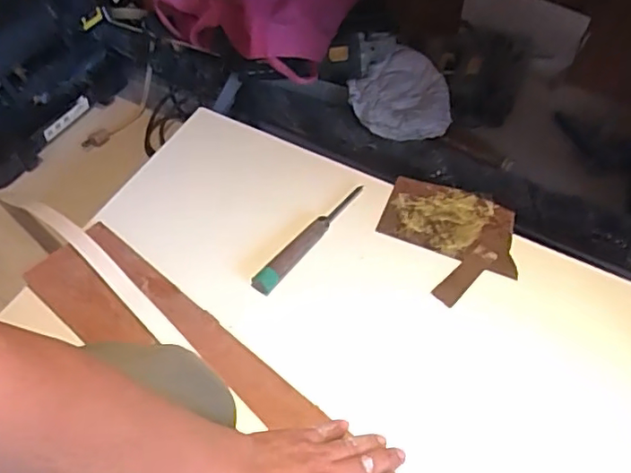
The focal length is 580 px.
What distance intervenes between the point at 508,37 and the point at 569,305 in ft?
1.757

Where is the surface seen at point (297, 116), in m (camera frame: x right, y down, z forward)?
(-0.031, -0.201, 0.968)

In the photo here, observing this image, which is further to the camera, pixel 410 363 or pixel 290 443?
pixel 410 363

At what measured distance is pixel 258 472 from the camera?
1.442ft

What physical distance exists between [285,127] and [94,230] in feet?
1.249

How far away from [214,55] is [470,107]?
0.439 meters

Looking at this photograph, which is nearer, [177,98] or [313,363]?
[313,363]

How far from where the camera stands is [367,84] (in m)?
0.940

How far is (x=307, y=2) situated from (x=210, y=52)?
25.4 cm

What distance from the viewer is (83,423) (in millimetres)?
303

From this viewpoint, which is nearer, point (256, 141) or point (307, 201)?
point (307, 201)

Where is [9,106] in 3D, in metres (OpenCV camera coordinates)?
(-0.535, -0.228, 1.015)

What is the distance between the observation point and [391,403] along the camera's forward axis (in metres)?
0.871

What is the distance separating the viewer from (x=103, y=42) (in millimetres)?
1073

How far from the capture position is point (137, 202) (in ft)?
2.506

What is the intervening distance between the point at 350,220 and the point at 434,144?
0.685 ft

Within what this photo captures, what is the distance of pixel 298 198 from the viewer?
75.9 centimetres

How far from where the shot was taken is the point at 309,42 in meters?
0.809

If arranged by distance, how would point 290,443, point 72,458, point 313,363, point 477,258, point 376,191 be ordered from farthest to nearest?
point 313,363
point 376,191
point 477,258
point 290,443
point 72,458

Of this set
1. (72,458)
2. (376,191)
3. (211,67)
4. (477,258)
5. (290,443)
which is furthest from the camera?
(211,67)

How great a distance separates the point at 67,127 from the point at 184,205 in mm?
372

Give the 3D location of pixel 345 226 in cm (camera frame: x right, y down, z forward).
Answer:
(4.3, -1.5, 82.8)

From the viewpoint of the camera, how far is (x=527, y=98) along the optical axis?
40.65 inches
